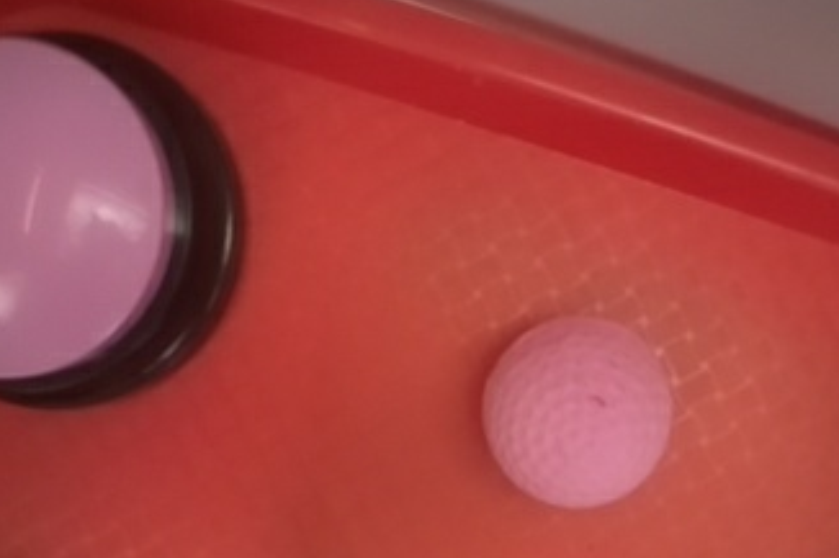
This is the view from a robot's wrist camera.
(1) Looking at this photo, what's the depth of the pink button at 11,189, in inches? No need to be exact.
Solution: That's 7 inches.
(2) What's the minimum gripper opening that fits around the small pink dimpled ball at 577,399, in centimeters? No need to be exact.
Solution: 4 centimeters wide.
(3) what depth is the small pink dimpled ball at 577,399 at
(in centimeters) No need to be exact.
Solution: Around 18 centimeters.
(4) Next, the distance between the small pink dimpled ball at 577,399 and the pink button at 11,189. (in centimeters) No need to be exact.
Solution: I get 12 centimeters.
